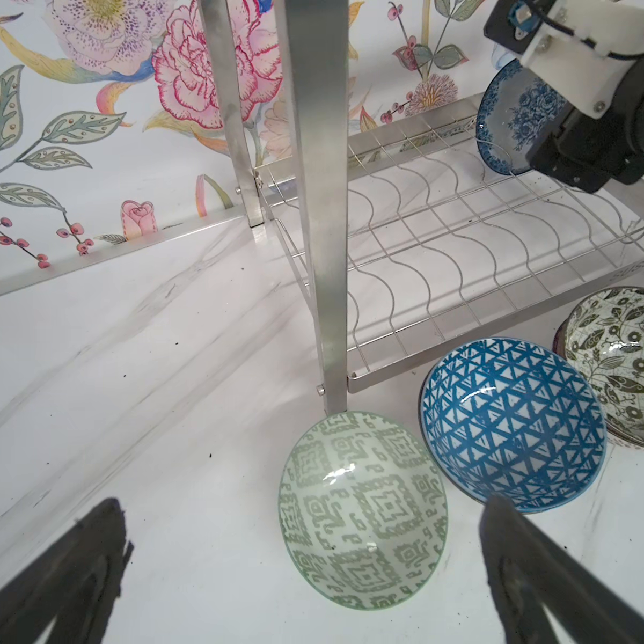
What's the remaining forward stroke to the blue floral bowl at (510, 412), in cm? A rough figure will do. 17 centimetres
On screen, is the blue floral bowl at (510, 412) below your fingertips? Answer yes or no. no
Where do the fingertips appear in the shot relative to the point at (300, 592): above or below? above
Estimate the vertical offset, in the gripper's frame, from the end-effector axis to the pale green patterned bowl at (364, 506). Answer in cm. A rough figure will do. down by 18 centimetres
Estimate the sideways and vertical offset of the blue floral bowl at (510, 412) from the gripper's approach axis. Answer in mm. right by 177 millimetres, down by 119 millimetres
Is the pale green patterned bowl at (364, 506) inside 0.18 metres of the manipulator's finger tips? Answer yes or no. no
